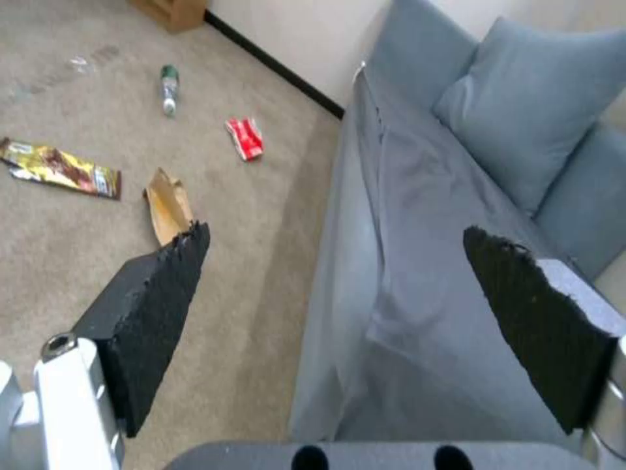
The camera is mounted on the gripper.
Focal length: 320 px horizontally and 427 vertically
Is the red-and-white packet's width under 5 centimeters? True or false?

false

The dark baseboard at (294, 79) from the gold snack wrapper at (42, 164), distance?

131.1 centimeters

Estimate how far from the lens the dark baseboard is.

172.1 centimeters

Longest side of the red-and-white packet — how long?

14.5 centimeters

Between the red-and-white packet and the gold snack wrapper, which is nearer the lens?

the gold snack wrapper

